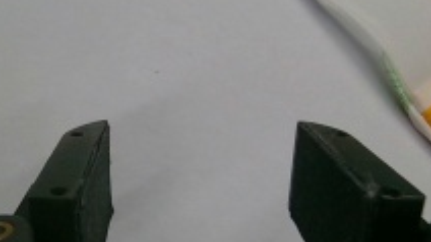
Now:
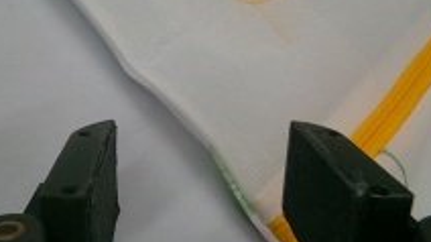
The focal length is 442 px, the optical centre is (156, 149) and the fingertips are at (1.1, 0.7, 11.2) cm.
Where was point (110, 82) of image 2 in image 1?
[303, 8]
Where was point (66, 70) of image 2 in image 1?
out of view
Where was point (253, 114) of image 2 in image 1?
[405, 41]
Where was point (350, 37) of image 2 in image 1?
out of view
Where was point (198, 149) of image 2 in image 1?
[365, 57]
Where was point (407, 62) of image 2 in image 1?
out of view
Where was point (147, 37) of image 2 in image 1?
out of view
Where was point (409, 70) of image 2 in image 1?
out of view
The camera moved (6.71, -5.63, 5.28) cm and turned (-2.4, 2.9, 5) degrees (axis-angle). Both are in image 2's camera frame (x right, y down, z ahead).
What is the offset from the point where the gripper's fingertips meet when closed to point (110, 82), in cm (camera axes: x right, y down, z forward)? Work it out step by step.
Same point in image 1: (303, 8)
Lens distortion: small
Corrected for the turn = (303, 8) rotated by (2.4, -2.9, -5) degrees = (267, -22)
Shift in x = 267 - 110 = 157 px
Pixels from centre = 267 - 156 = 111 px
Depth = (focal length * move right - pixels from centre * move ahead) / shift = (442 * 6.71 - 111 * 5.28) / 157 = (2965.82 - 586.08) / 157 = 2379.74 / 157 = 15.2 cm
Right of the camera = (x - centre x) * depth / focal length = (110 - 156) * 15.2 / 442 = -1.6 cm
Down from the camera = (y - centre y) * depth / focal length = (82 - 149) * 15.2 / 442 = -2.3 cm
From the fingertips = (right, down, depth) - fingertips = (-1.6, -2.3, 15.2) - (1.1, 0.7, 11.2) = (-2.7, -3.0, 4.0) cm
Between the fingers? no
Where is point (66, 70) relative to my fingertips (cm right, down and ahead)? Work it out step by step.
Same point in image 1: out of view, so can't triangulate
Depth by eye ≈ 14.0 cm
Right of the camera = (x - centre x) * depth / focal length = (66 - 156) * 14.0 / 442 = -2.9 cm
Down from the camera = (y - centre y) * depth / focal length = (70 - 149) * 14.0 / 442 = -2.5 cm
From the fingertips = (right, down, depth) - fingertips = (-2.9, -2.5, 14.0) - (1.1, 0.7, 11.2) = (-4.0, -3.2, 2.8) cm
Between the fingers? no
